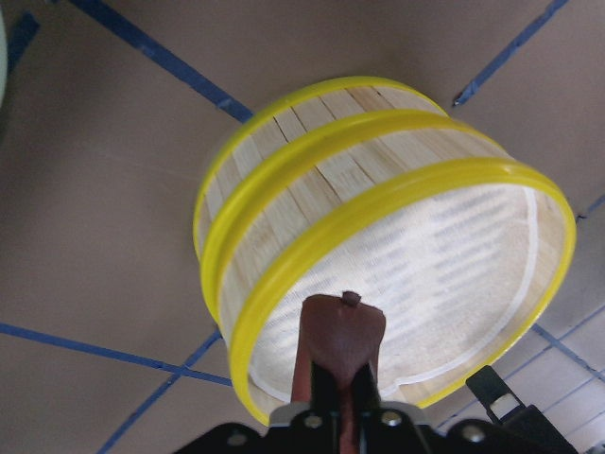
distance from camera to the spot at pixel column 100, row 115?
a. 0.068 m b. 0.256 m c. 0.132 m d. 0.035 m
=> b
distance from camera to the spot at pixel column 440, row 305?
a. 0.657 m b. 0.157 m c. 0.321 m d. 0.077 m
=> c
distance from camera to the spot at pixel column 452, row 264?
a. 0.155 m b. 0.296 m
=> b
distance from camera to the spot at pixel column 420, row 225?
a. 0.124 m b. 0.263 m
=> b
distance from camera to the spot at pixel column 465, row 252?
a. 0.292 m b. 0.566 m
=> a
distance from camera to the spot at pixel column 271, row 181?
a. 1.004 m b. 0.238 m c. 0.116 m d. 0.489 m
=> b
